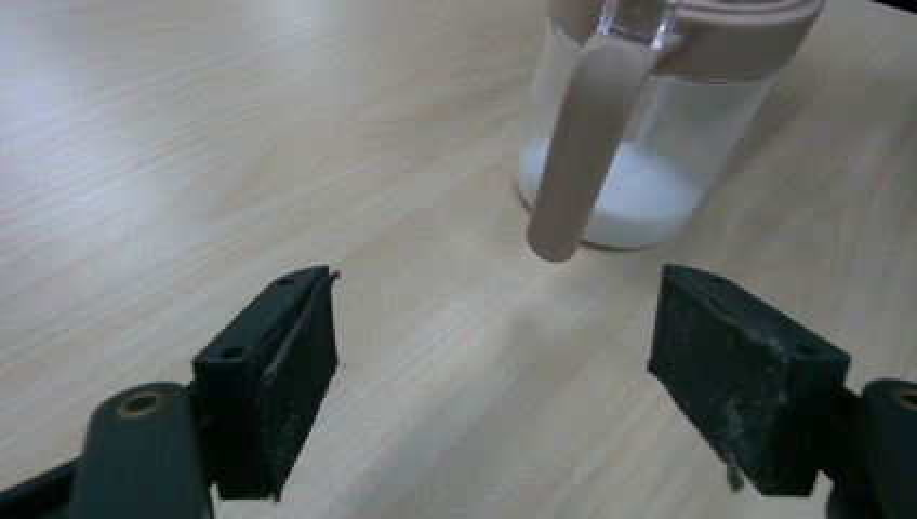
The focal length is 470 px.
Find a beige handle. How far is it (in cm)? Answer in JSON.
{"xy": [615, 61], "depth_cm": 11.4}
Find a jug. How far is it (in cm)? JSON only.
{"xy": [597, 171], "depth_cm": 13.1}
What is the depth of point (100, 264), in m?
0.171
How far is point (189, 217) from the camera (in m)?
0.189
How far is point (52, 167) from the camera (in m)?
0.202
